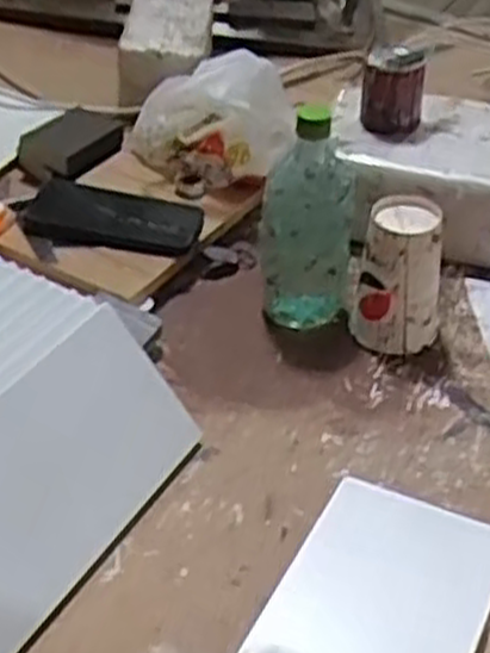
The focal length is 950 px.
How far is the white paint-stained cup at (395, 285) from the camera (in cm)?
85.9
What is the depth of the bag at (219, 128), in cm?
102.8
